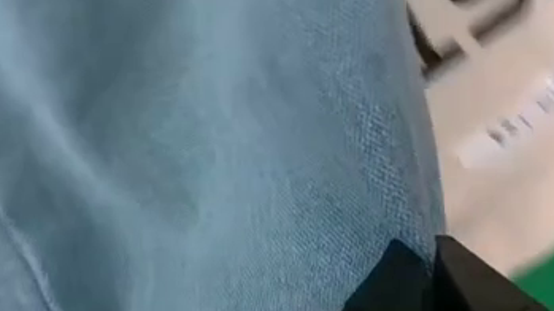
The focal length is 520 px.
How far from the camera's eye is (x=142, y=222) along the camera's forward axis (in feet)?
0.54

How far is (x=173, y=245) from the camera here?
161 millimetres

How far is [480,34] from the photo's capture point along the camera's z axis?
15.2 cm

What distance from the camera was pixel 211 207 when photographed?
154 mm

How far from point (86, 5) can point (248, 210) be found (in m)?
0.07

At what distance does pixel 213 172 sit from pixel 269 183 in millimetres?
20

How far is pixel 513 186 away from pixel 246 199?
90 millimetres

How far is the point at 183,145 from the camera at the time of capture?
156 mm

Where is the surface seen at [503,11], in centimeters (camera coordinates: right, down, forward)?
(7.0, -4.4, 15.1)

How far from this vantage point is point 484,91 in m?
0.16

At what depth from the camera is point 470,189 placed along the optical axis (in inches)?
6.47

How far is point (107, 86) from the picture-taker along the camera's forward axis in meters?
0.16

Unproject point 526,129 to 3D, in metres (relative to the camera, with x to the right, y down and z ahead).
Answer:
(0.083, -0.009, 0.160)

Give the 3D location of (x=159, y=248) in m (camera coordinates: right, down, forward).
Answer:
(-0.035, 0.029, 0.164)

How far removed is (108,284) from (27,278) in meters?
0.02

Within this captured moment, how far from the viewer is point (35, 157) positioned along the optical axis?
165mm

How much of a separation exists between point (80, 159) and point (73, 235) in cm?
2.5

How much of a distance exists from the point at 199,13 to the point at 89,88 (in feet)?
0.13
